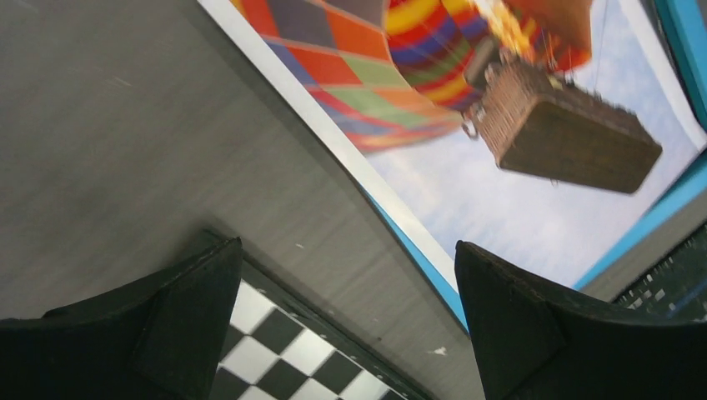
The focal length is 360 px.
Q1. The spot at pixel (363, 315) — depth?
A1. 35.0 centimeters.

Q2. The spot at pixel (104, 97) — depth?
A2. 27.0 centimeters.

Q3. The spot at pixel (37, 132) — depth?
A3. 26.7 centimeters.

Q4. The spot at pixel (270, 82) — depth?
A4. 28.6 centimeters.

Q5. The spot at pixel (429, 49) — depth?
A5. 30.1 centimeters.

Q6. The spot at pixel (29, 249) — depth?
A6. 28.3 centimeters.

